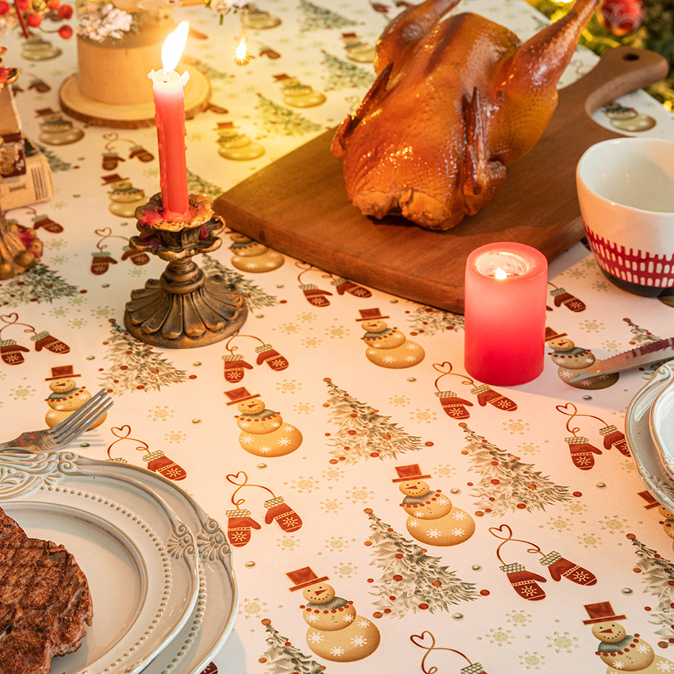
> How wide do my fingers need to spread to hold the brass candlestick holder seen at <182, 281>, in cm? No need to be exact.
roughly 7 centimetres
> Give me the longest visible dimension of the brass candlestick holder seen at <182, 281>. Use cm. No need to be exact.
roughly 11 centimetres
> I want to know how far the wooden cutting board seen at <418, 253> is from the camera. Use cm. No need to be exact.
roughly 99 centimetres
